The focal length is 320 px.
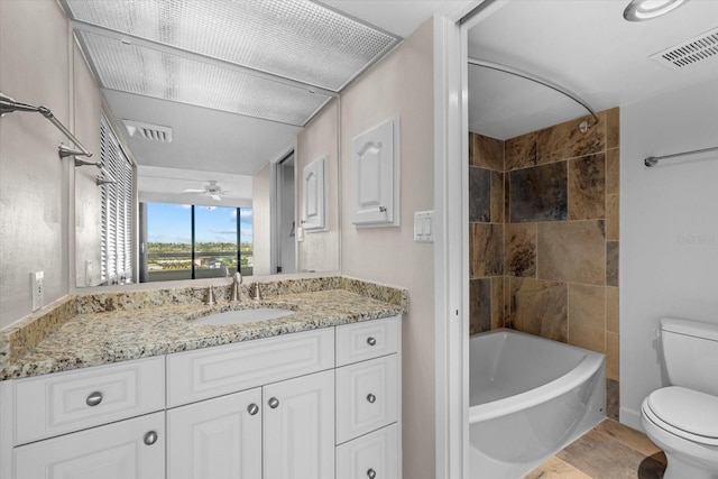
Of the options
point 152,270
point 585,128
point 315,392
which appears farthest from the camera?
point 585,128

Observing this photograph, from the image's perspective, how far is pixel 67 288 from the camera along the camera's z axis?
1.21 metres

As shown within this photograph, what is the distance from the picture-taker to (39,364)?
765mm

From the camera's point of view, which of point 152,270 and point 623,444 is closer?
point 152,270

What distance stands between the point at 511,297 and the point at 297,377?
7.54 feet

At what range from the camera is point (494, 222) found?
283 centimetres

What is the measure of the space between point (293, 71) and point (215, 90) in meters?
0.39

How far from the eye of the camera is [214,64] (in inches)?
58.7

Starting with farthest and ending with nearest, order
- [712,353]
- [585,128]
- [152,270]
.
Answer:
1. [585,128]
2. [712,353]
3. [152,270]

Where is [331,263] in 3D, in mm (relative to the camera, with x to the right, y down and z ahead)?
(-160, 137, 1887)

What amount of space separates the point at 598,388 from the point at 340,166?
225 cm

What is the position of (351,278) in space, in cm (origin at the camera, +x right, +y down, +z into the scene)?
(-4, 22, 178)

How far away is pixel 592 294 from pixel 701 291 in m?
0.55

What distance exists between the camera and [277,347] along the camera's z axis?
3.65ft

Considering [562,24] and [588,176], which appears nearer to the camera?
[562,24]

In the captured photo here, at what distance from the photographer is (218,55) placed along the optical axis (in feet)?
4.85

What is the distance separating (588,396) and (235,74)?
279cm

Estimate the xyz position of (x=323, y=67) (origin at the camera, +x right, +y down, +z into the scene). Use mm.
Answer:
(-181, -878, 1658)

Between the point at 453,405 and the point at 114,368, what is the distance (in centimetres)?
114

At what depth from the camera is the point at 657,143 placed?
2.02 metres

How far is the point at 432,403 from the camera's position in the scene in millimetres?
1304

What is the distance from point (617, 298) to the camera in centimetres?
220
